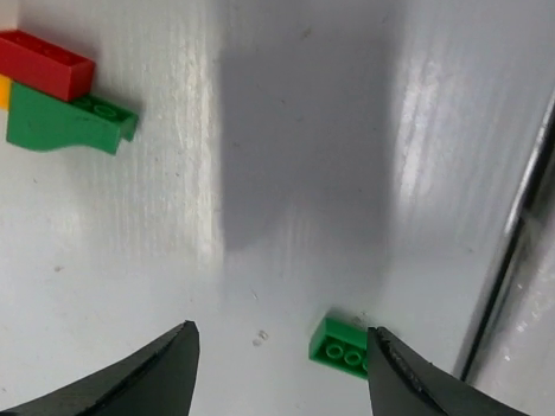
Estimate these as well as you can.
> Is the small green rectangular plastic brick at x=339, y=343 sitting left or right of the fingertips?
My answer: right.
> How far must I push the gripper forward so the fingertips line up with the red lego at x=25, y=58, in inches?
The red lego at x=25, y=58: 1.8 in.
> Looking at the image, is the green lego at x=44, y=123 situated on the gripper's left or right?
Looks like left.
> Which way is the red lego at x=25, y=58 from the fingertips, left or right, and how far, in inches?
About 2.8 in to the left, I think.
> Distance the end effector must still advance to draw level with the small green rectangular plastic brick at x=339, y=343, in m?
About 0.015 m along the axis.
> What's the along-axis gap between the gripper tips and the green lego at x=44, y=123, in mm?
Looks like 38 mm.
